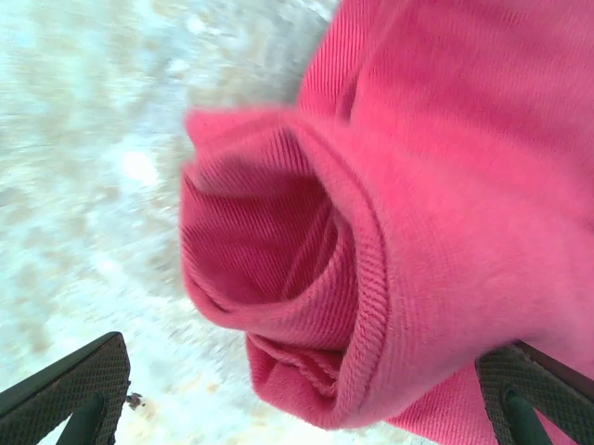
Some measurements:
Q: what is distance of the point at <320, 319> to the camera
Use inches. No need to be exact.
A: 4
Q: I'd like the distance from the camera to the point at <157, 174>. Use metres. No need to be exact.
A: 0.14
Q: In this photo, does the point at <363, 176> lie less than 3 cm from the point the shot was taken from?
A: No.
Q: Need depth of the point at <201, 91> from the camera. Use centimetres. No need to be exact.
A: 13
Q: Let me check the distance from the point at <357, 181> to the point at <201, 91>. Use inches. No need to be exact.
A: 3
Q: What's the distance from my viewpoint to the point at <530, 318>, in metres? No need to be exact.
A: 0.08
